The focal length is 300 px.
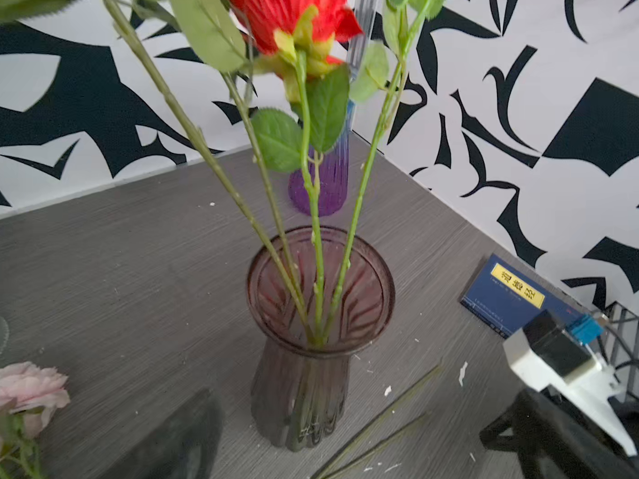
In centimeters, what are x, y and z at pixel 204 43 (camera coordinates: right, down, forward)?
(-5.8, -9.5, 16.6)

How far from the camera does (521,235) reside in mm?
588

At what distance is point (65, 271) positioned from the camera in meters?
0.434

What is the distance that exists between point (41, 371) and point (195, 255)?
0.195m

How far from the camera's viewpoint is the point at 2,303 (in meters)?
0.400

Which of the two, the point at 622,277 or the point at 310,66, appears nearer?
the point at 310,66

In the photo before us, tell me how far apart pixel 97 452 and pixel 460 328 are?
0.437 m

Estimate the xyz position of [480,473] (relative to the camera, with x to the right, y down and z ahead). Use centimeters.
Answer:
(18.2, 24.6, 32.1)

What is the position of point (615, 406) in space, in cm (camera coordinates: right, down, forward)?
(22.7, 12.1, 20.4)

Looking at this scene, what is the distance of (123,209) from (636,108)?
78.6 cm

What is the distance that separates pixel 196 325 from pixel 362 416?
0.746 feet

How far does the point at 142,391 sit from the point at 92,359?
0.067 metres

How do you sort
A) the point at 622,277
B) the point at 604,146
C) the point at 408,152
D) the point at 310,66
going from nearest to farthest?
the point at 310,66 → the point at 604,146 → the point at 622,277 → the point at 408,152

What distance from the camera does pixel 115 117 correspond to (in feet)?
1.706

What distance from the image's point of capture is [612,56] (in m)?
0.385

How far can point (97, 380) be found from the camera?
0.356 metres

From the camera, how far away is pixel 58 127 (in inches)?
19.16

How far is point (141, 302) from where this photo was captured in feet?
1.366

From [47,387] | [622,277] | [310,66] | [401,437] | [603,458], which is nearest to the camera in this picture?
[603,458]

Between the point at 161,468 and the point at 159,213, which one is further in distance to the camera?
the point at 159,213

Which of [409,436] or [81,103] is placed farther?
[81,103]

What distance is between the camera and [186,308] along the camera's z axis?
41.7 centimetres

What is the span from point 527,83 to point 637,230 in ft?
0.975
